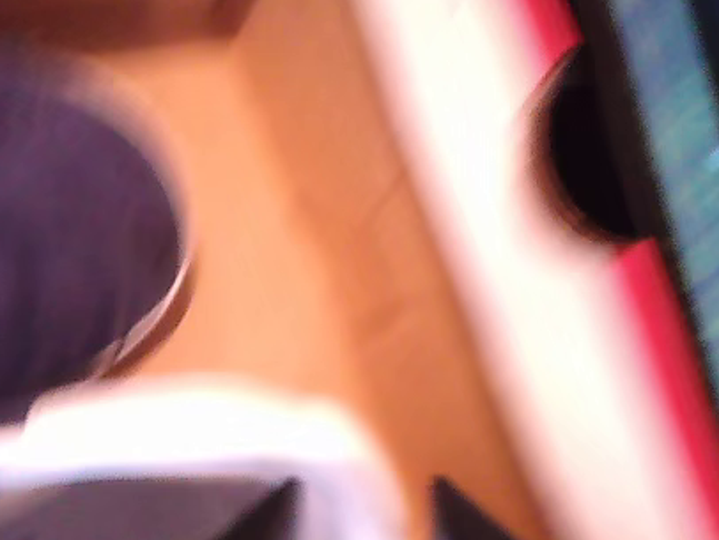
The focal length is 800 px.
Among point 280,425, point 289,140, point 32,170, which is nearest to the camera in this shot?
point 280,425

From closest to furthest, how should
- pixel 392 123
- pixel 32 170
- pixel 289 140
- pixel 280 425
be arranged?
pixel 280 425, pixel 32 170, pixel 392 123, pixel 289 140

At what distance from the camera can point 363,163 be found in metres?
0.233

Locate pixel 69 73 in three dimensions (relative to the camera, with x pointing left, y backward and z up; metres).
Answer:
(0.083, -0.237, 0.056)

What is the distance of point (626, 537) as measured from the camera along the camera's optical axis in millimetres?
185

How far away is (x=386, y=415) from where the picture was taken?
259mm

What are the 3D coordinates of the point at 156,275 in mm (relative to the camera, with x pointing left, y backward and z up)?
(48, -191, -1)

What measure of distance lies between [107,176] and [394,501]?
0.468ft

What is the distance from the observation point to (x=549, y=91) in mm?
182

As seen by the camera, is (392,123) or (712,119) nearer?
(712,119)

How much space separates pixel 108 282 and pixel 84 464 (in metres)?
0.048

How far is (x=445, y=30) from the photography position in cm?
19.5

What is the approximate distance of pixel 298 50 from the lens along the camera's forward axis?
245 millimetres

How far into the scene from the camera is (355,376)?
0.264 meters

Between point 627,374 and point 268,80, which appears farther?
point 268,80

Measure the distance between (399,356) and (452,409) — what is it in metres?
0.025

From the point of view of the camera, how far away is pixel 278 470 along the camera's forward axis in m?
0.148

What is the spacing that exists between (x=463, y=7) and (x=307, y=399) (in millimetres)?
126

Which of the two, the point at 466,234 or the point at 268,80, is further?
the point at 268,80

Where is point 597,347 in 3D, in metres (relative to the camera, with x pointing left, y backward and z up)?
(-0.053, -0.180, -0.018)

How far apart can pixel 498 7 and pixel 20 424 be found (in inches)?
5.16

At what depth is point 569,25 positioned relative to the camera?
0.183 metres
